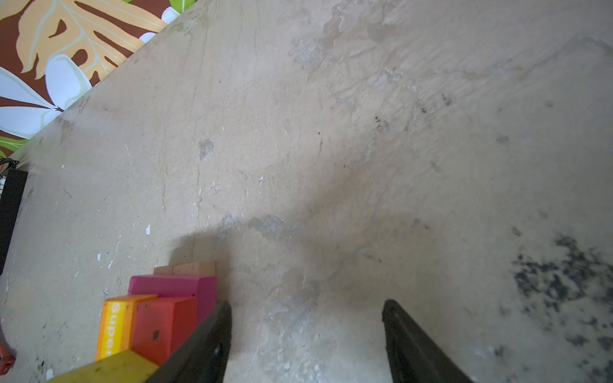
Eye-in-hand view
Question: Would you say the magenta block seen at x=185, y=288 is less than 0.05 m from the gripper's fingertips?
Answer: No

